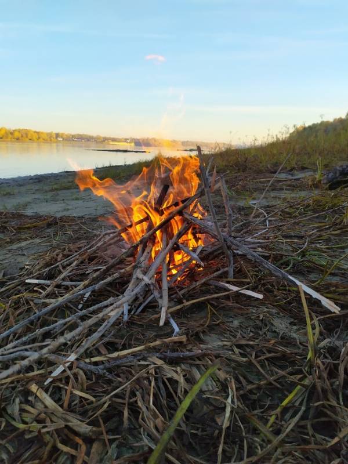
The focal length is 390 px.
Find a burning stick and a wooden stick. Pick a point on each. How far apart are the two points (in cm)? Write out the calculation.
Burning stick: at (164, 284), depth ~ 78.2 cm
Wooden stick: at (265, 264), depth ~ 80.0 cm
Offset in the image plane ~ 21.2 cm
Depth offset = 80.0 - 78.2 = 1.8 cm
Total distance = sqrt(offset in the image plane**2 + depth offset**2) = sqrt(21.2**2 + 1.8**2) = 21.3 cm
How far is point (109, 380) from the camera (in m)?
0.644
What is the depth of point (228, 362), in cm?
66.0
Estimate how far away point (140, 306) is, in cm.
79.6
